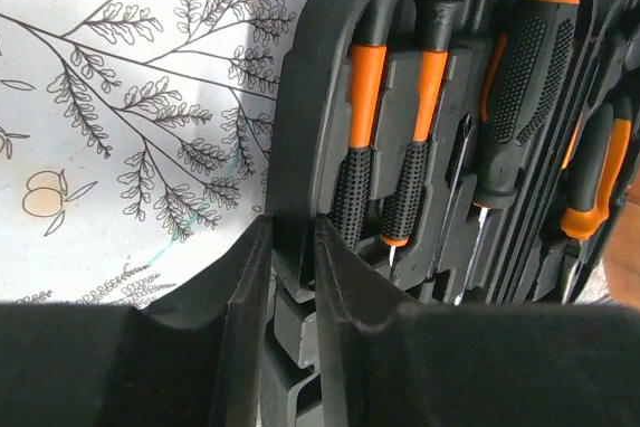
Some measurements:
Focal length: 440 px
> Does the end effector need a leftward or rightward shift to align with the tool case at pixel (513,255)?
Right
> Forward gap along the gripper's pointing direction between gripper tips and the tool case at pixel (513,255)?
Roughly 3.6 centimetres
